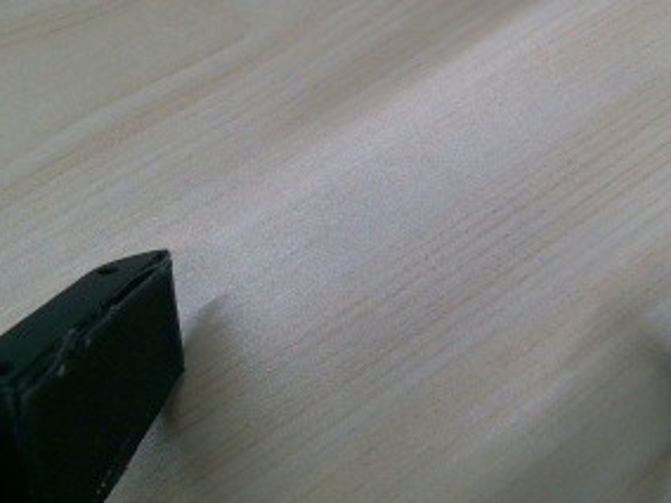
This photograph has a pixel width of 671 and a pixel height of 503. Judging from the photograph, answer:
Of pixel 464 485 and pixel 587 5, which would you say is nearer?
pixel 464 485

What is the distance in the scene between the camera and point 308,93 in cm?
12.4

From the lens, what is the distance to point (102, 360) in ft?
0.231

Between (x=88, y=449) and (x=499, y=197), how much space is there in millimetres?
87

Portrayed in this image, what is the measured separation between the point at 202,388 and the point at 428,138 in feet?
0.236

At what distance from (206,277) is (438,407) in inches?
2.11

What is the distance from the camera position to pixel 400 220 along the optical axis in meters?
0.110

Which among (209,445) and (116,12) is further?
(116,12)

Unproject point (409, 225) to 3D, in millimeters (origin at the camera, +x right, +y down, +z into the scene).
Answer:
(16, -6, 109)

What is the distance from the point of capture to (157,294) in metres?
0.082

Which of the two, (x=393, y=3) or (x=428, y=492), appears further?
(x=393, y=3)

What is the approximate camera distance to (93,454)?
6.9cm

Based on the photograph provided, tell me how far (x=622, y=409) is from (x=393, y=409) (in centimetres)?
4.3

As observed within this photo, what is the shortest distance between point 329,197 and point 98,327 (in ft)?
0.188

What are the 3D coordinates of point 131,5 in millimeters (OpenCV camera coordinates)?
(-53, -64, 138)

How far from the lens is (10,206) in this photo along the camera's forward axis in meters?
0.120

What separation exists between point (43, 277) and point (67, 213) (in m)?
0.015

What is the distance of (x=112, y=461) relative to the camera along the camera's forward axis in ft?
0.239

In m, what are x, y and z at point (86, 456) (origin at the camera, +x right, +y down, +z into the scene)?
(-0.031, 0.026, 0.067)

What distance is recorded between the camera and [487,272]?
0.104 m

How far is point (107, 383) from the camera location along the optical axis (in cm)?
7.1
